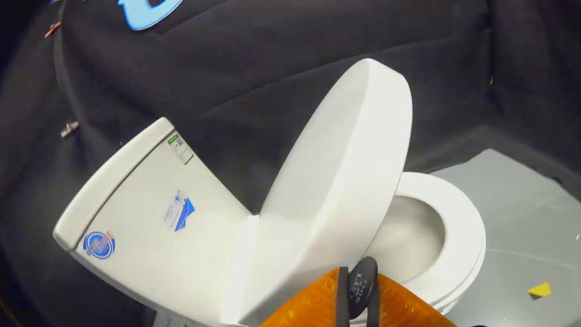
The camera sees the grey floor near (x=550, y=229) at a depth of 32.1 cm.
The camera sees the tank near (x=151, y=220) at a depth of 34.7 cm.
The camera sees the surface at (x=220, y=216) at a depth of 46.9 cm.
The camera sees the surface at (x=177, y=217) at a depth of 39.1 cm.
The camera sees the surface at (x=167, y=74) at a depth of 73.1 cm.
